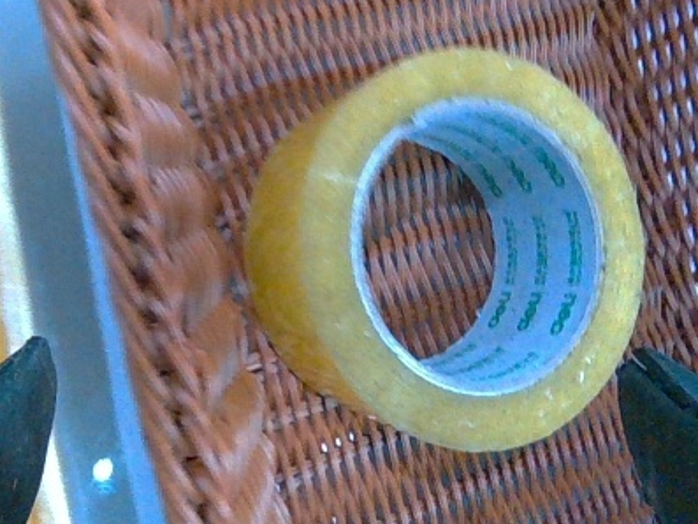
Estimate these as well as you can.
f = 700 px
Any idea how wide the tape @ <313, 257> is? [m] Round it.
about 0.11 m
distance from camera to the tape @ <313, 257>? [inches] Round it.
about 7 in
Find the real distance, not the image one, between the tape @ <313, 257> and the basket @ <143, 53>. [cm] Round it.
about 7 cm
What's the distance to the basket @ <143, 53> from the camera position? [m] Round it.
about 0.20 m
